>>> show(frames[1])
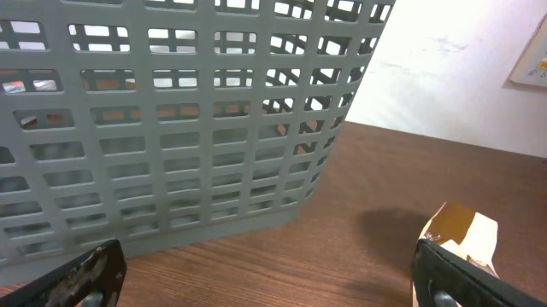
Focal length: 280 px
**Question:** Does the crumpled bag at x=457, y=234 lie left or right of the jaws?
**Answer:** right

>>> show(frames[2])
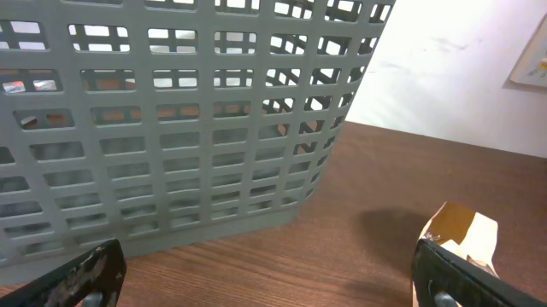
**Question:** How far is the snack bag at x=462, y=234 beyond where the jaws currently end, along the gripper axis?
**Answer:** 17.1 centimeters

